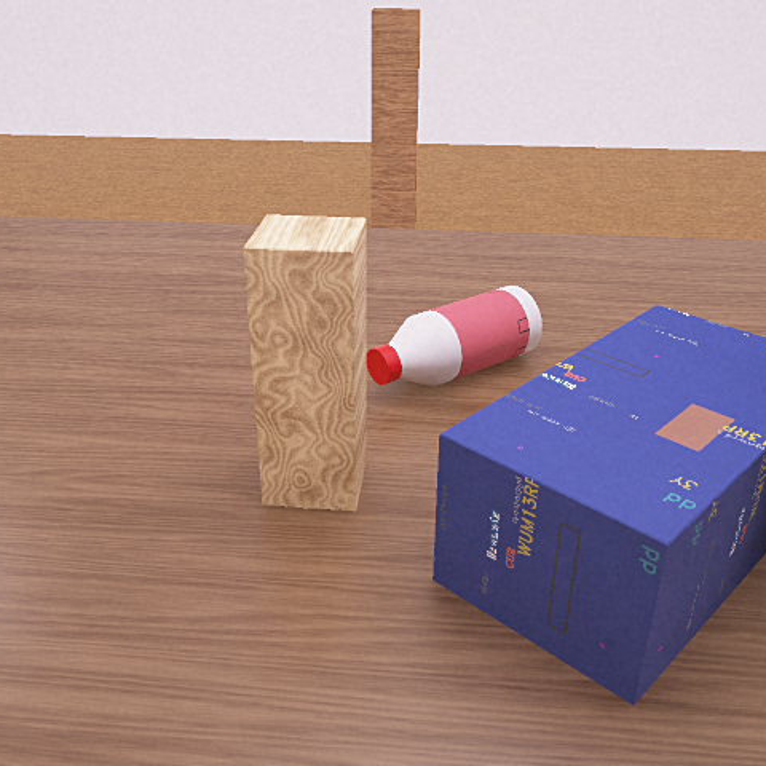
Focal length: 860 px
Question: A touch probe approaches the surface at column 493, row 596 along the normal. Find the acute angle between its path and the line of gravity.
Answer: 90°

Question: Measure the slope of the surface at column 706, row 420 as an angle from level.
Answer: 0°

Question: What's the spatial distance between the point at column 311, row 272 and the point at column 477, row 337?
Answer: 24 cm

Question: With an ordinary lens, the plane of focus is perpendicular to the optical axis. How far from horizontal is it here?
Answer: 61°

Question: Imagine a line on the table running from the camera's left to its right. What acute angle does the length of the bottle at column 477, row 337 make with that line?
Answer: 37°

